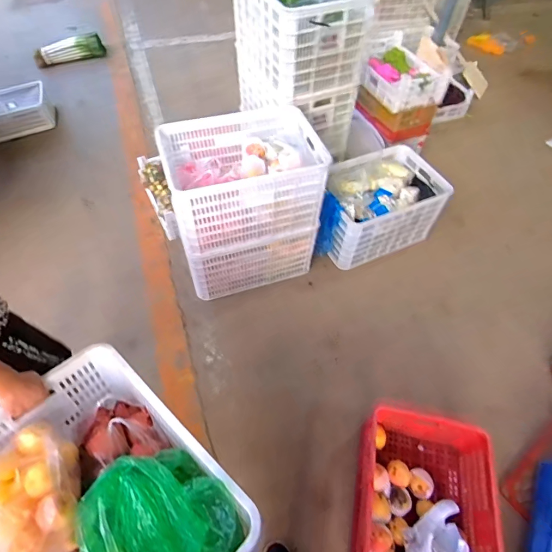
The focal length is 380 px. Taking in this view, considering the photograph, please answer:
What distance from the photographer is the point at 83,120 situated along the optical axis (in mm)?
2425

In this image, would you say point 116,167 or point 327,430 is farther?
point 116,167

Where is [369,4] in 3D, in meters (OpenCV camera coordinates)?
(0.349, -1.009, 1.399)

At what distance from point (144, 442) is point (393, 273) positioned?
4.429ft

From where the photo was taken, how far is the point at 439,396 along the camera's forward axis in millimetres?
1608

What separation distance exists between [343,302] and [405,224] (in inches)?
18.49

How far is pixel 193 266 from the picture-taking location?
5.203ft

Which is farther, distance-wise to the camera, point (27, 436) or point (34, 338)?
point (34, 338)

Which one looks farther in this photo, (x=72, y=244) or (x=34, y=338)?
(x=72, y=244)

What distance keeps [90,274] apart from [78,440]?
1147 millimetres

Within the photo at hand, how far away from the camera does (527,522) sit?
1.276 meters

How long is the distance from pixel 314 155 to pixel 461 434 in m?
1.140

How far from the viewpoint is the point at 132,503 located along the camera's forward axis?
0.722 m

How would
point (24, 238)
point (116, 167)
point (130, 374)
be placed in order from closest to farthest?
point (130, 374) → point (24, 238) → point (116, 167)

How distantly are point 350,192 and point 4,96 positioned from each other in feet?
7.036

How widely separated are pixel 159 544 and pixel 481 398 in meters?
1.346

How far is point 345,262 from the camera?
1827mm

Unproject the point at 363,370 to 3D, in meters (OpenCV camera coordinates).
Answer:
(0.410, 0.442, 1.762)

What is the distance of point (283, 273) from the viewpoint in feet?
5.772

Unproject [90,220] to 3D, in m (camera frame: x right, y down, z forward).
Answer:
(-1.037, -0.311, 2.107)

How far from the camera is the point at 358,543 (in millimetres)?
1143

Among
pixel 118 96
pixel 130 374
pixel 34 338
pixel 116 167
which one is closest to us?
pixel 130 374

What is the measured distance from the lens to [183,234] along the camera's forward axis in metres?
1.438
